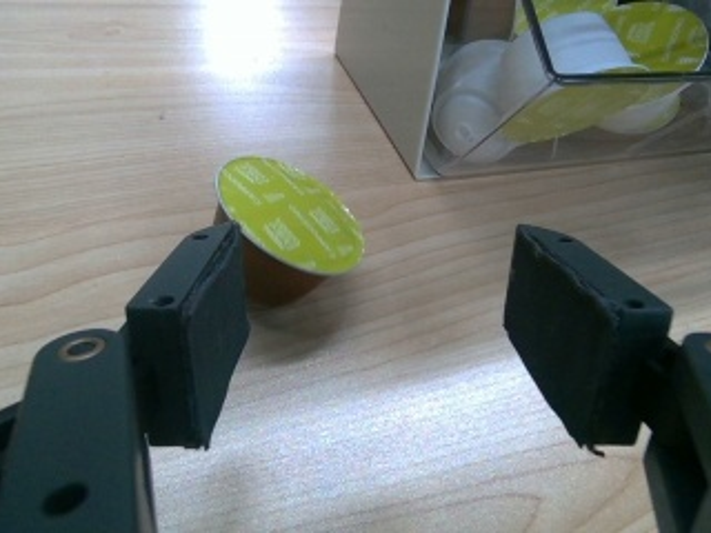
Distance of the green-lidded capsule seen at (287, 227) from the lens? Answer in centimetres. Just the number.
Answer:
14.5
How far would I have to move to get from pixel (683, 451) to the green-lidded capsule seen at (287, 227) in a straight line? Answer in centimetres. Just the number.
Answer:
10.8
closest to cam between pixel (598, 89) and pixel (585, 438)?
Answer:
pixel (585, 438)
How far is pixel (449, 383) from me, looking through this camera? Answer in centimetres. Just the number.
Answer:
16.2
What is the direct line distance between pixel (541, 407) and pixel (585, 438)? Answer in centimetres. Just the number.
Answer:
8.4
